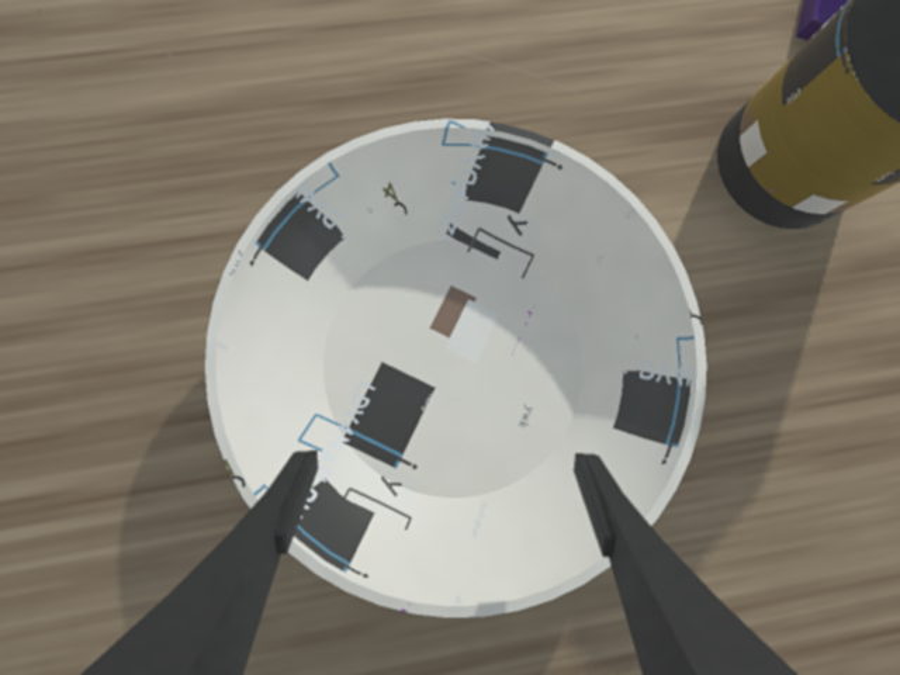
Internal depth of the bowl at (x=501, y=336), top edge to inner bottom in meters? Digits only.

0.030

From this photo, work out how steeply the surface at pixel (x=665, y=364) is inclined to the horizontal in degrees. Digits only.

59

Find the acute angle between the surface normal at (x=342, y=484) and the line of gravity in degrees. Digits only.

43

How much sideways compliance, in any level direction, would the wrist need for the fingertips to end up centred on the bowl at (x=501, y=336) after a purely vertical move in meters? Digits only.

0.028

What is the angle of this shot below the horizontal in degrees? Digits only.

80

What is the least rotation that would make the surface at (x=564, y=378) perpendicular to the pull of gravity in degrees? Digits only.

0

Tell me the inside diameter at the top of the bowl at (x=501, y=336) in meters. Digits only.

0.126

